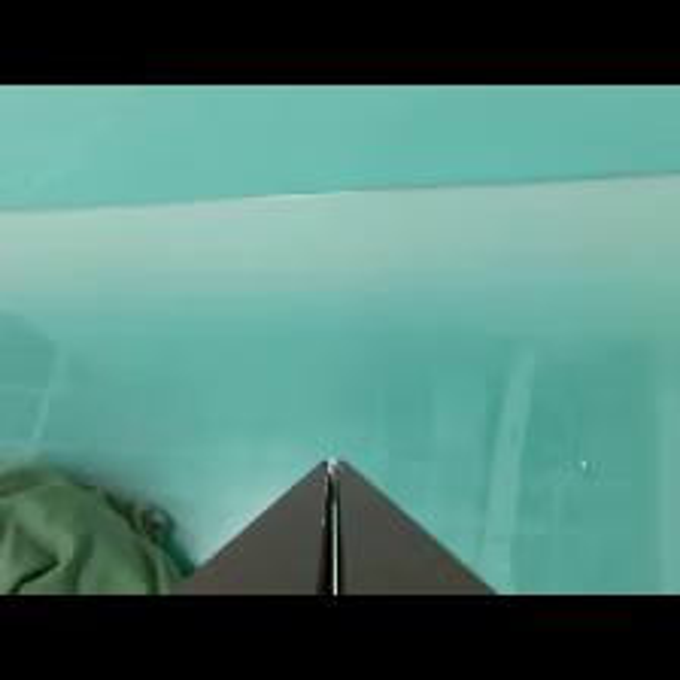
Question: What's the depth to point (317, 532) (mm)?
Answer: About 127 mm.

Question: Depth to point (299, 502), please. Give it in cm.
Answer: About 14.1 cm.

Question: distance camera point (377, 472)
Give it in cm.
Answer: About 53.4 cm.

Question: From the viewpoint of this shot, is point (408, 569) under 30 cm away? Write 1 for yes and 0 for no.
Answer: 1

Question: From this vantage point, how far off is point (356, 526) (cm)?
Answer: About 13.1 cm.

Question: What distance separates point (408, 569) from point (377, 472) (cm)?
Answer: About 42.6 cm.

